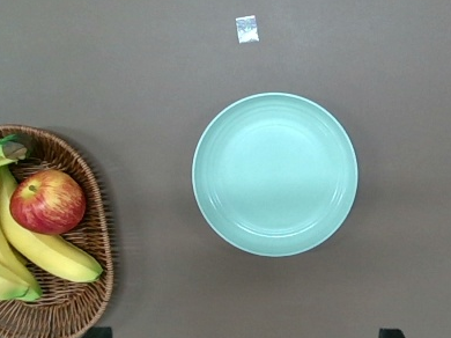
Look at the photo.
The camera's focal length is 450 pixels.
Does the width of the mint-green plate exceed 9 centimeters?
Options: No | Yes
Yes
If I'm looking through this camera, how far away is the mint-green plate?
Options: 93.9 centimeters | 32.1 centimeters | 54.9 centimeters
54.9 centimeters
